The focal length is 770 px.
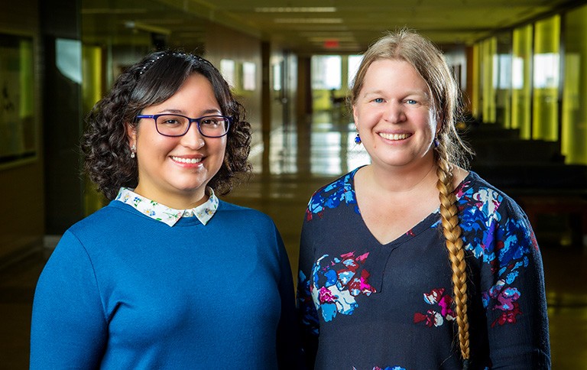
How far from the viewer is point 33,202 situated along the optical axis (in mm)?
8891

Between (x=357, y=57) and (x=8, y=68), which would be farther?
(x=8, y=68)

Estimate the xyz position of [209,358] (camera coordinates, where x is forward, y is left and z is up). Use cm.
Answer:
(181, 20, -41)

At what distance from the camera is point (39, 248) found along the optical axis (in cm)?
888

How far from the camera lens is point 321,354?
204cm

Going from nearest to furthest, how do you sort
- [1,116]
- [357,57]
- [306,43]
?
[357,57] < [1,116] < [306,43]

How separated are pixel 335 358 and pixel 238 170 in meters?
0.58

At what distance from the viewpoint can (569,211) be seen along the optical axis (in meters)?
9.44

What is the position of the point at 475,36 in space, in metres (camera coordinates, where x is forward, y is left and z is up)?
(26.69, -6.26, 5.13)

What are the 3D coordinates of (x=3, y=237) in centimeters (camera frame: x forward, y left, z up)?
(812, 304, -55)

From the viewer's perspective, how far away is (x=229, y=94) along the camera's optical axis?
1973 millimetres

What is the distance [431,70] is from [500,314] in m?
0.63

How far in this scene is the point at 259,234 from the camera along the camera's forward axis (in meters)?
2.00

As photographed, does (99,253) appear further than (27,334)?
No

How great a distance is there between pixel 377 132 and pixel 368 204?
0.72 ft

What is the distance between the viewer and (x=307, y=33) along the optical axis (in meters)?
24.8

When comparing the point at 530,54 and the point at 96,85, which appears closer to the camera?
the point at 96,85

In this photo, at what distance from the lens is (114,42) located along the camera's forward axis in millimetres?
9414

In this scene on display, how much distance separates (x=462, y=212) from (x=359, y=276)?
11.9 inches

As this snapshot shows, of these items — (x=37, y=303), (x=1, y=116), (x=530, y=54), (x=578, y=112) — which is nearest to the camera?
(x=37, y=303)

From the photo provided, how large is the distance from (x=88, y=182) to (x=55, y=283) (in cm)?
780

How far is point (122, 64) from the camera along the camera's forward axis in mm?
9492

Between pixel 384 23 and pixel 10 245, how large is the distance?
13892 millimetres
